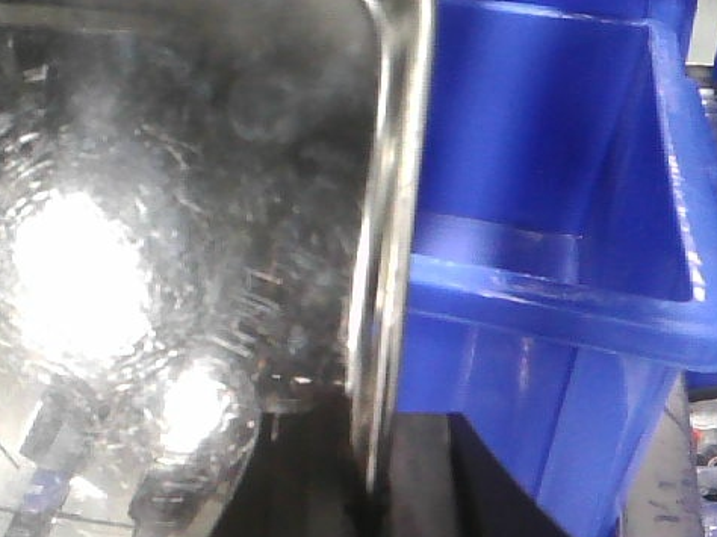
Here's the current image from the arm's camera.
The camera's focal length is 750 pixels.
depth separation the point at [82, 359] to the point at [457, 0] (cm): 38
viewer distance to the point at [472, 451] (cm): 11
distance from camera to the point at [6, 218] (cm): 17
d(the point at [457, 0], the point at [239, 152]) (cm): 44
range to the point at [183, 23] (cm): 16
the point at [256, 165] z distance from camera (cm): 16
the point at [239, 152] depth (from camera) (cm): 16
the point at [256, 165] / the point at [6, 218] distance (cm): 6
